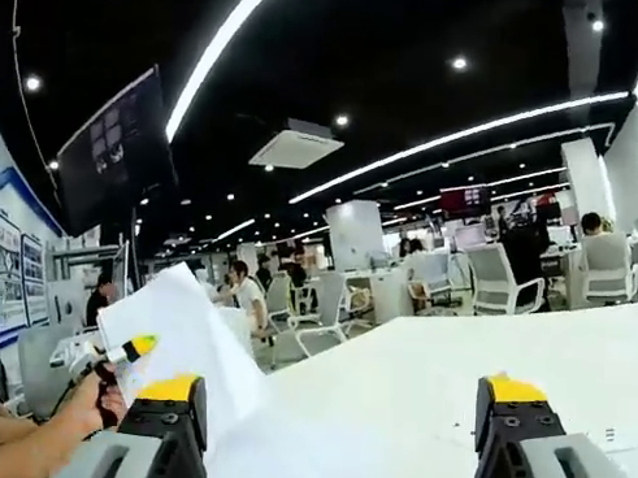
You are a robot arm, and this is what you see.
**Question:** How long would a straight line from pixel [248, 68] to the raised papers at [178, 326] be? Tell me briefly.
**Answer:** Straight-line distance, pixel [248, 68] to the raised papers at [178, 326]: 2.60 meters.

**Question:** In this image, which is closer: the dark screen at [120, 152] or pixel [421, 108]? Use a full sentence.
**Answer:** Of the dark screen at [120, 152] and pixel [421, 108], the one in front from the camera's view is the dark screen at [120, 152].

**Question:** Find the distance between the raised papers at [178, 326] and the camera. Use a full sentence.
**Answer:** The z-distance from the camera to the raised papers at [178, 326] is 0.39 meters.

**Question:** What's the z-distance of pixel [324, 126] from the camera? Use a full sentence.
**Answer:** Measured from the camera, pixel [324, 126] is 3.48 meters away.

